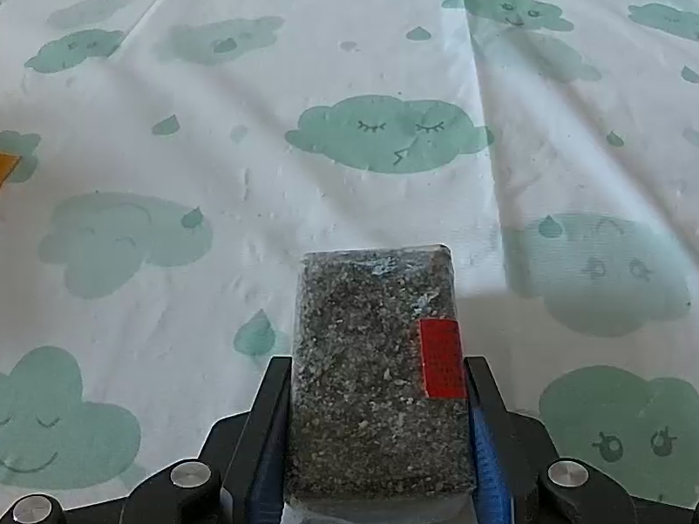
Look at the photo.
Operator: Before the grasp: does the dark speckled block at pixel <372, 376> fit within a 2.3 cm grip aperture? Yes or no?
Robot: No
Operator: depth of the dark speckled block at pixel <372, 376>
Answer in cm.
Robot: 10.5
